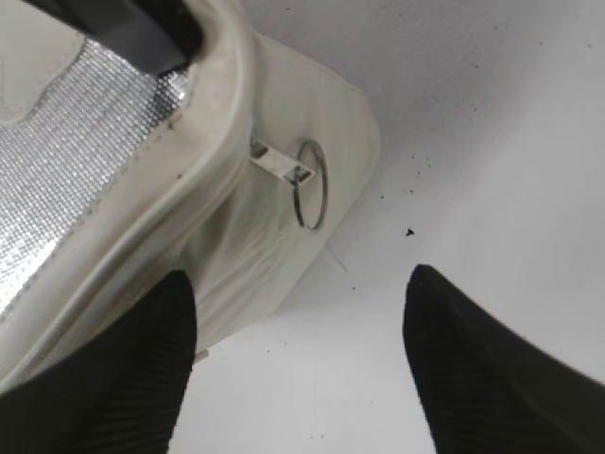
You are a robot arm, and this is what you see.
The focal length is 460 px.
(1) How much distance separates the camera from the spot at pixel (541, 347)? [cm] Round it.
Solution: 18 cm
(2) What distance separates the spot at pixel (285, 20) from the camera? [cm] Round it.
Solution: 22 cm
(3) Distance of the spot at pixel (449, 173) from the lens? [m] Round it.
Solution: 0.19 m
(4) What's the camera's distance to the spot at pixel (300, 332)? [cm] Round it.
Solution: 21 cm
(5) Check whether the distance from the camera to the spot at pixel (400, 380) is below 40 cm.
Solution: Yep
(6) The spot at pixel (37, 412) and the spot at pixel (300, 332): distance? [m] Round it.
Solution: 0.15 m
